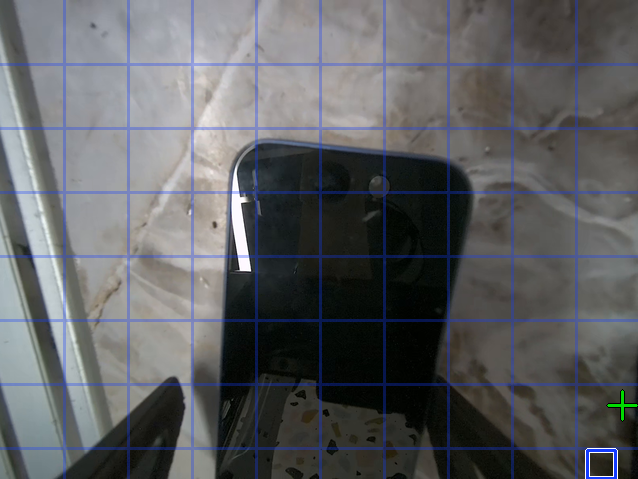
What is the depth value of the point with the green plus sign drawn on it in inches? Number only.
3.9

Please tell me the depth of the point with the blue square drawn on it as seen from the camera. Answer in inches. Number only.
4.0

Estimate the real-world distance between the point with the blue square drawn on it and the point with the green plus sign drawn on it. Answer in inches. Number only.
0.9

